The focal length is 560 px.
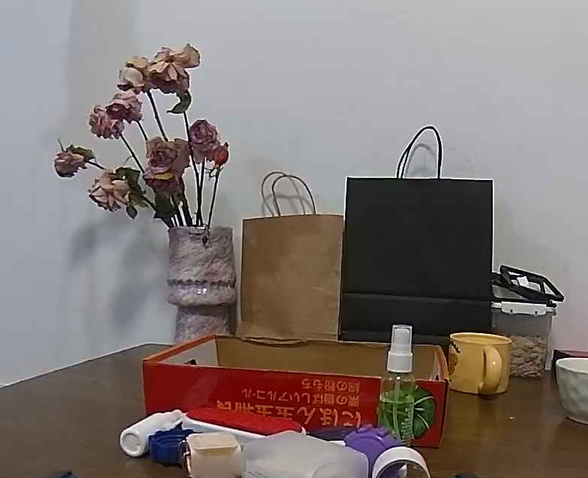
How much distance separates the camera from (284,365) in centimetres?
79.0

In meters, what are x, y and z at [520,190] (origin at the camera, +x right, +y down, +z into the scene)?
(0.416, -0.102, 0.977)

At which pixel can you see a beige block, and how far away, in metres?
[213,457], 0.431 metres

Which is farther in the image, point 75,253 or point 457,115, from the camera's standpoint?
point 75,253

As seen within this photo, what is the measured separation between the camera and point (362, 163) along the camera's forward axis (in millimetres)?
1063

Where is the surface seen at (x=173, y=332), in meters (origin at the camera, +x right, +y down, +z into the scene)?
(-0.257, 0.195, 1.164)

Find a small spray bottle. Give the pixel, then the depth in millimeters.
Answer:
[398, 382], 482 millimeters

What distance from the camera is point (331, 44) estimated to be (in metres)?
1.089

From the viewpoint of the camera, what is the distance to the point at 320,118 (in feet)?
3.574

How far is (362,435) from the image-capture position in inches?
16.67

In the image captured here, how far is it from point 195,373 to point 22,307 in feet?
3.030

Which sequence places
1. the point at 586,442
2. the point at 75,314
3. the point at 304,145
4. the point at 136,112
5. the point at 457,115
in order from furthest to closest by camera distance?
1. the point at 75,314
2. the point at 304,145
3. the point at 457,115
4. the point at 136,112
5. the point at 586,442

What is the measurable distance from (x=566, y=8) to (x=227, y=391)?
3.158 ft

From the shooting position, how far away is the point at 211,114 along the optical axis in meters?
1.157

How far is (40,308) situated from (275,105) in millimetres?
745

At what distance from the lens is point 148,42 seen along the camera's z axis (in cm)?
120.9

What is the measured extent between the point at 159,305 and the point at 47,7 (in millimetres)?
871

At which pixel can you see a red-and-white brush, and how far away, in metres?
(243, 423), 0.504 metres

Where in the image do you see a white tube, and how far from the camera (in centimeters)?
[149,432], 49.3 centimeters

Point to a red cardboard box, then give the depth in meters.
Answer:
[295, 404], 0.559 meters

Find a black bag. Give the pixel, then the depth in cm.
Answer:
[417, 262], 91.8 cm

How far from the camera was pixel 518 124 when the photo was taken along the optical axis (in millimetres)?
981
